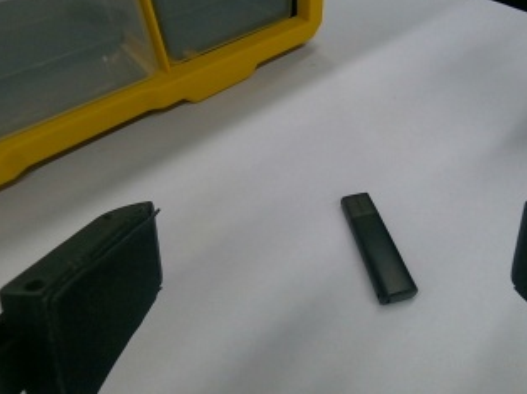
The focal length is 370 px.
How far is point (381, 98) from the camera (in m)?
0.266
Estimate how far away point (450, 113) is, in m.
0.256
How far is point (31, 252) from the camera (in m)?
0.180
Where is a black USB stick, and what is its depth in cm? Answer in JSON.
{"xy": [376, 247], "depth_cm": 17.7}
